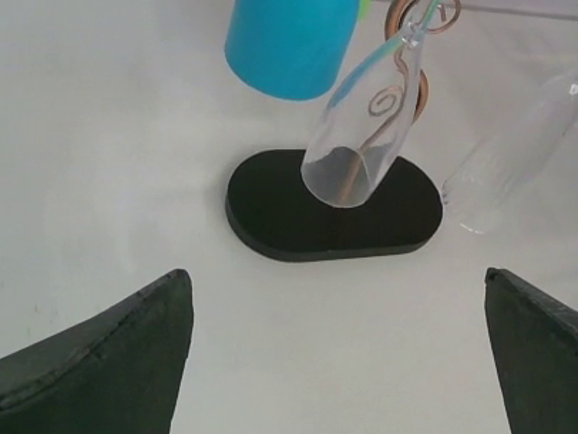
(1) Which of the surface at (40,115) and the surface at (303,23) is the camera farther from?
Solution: surface at (40,115)
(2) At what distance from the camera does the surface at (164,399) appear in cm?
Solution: 12.8
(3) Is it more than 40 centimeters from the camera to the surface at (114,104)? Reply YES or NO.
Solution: YES
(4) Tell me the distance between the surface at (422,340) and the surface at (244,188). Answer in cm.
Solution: 21.2
